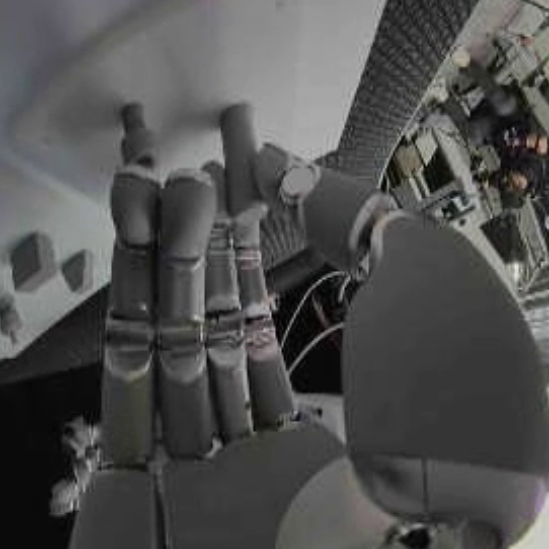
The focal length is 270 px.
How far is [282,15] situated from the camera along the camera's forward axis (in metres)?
0.090

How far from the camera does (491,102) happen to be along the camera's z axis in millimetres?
1469

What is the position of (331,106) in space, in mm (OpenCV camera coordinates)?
(37, -92, 169)

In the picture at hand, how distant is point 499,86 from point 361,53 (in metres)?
2.284

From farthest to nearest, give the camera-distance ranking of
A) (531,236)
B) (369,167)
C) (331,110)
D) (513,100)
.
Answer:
(531,236)
(513,100)
(369,167)
(331,110)

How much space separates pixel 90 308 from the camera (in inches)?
10.14

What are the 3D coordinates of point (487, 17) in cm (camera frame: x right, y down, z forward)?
(135.6, -136.2, 111.1)

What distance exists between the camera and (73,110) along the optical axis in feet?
0.252

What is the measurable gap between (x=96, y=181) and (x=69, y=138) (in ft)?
0.097

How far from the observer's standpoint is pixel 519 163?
1680 millimetres

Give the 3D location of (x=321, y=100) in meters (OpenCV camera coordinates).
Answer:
(0.028, -0.089, 0.158)

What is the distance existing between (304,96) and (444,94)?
225.1cm

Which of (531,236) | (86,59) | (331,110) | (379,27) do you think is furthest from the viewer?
(531,236)

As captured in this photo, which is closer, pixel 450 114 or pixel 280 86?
pixel 280 86

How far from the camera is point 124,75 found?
0.078 metres

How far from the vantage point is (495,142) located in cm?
185.8

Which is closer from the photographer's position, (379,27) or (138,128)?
(138,128)

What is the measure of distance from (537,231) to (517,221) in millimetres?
319

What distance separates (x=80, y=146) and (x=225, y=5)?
7.1 cm

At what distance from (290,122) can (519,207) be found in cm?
286.0

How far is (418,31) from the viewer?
0.440 ft

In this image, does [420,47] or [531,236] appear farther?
[531,236]

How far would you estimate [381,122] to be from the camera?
9.20 inches
